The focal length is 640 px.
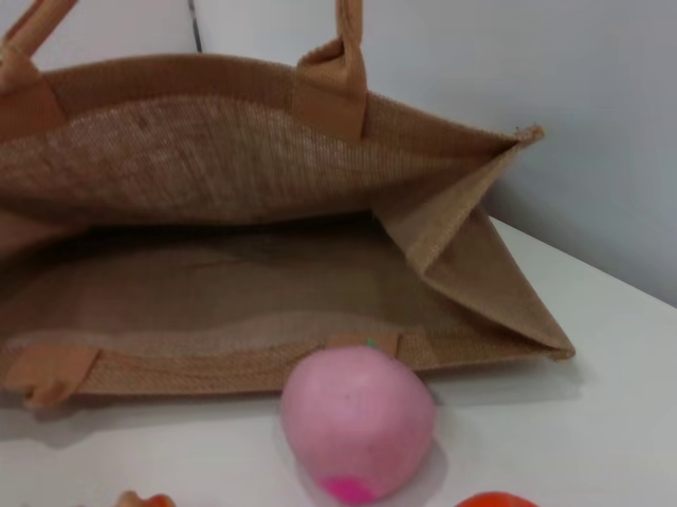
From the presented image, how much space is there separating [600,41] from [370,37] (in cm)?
24.9

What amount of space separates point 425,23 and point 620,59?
18.2 cm

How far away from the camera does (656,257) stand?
1.383ft

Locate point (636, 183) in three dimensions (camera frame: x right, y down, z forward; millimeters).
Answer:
(186, -46, 414)

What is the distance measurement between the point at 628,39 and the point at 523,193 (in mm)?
148

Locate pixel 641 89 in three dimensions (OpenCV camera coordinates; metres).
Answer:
(0.177, -0.099, 0.386)

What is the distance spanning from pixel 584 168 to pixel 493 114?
89 mm

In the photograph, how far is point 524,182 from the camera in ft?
1.63

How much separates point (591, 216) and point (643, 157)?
0.06 meters

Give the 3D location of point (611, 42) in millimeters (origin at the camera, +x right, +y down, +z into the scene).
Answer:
(161, -129, 391)

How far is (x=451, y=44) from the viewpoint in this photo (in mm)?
509

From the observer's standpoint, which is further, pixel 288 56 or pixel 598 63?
pixel 288 56

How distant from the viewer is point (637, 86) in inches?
15.26

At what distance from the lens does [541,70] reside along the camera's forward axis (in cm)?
44.4

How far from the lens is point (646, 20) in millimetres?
367

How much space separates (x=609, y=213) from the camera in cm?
44.1

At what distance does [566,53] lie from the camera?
421 millimetres

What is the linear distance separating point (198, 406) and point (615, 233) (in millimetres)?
298

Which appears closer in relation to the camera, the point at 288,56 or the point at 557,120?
the point at 557,120

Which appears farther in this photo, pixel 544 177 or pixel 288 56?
pixel 288 56

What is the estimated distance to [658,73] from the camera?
0.37 metres
